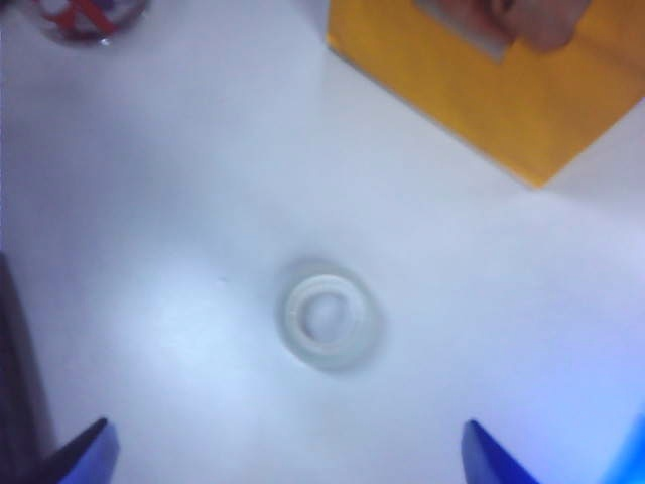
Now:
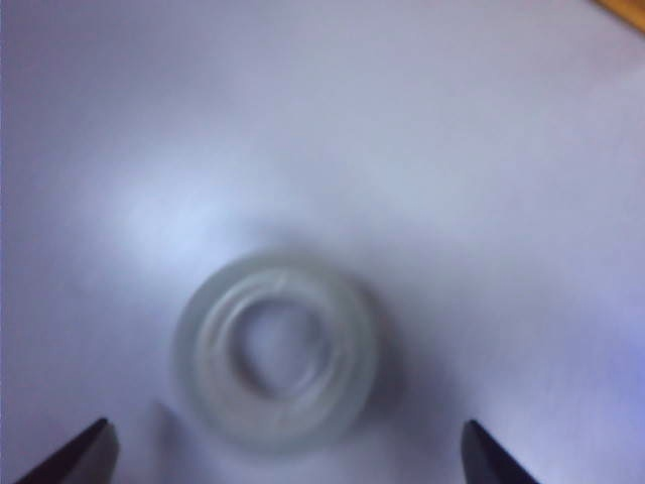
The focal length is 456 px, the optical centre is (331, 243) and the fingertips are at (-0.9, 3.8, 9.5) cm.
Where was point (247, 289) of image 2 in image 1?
[310, 286]
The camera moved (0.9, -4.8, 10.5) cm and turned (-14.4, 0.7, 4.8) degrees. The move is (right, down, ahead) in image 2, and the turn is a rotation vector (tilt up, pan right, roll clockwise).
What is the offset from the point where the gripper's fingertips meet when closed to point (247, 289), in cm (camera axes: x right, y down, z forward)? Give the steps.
In image 1: (310, 286)
Lens distortion: small
Without the rotation = (310, 286) rotated by (14.4, -0.7, -4.8) degrees = (303, 173)
Shift in y = 173 − 289 = -116 px
Pixels from centre = 173 − 243 = -70 px
Depth = (focal length × move down − pixels from centre × move ahead) ÷ shift = (456 × (-4.8) − (-70) × 10.5) ÷ (-116) = (-2188.8 − (-735)) ÷ (-116) = -1453.8 ÷ (-116) = 12.5 cm
Right of the camera = (x − centre x) × depth ÷ focal length = (247 − 331) × 12.5 ÷ 456 = -2.3 cm
Down from the camera = (y − centre y) × depth ÷ focal length = (289 − 243) × 12.5 ÷ 456 = 1.3 cm
Offset = (right, down, depth) − fingertips = (-2.3, 1.3, 12.5) − (-0.9, 3.8, 9.5) = (-1.4, -2.5, 3.0) cm
Is that point where the fingertips would close? no
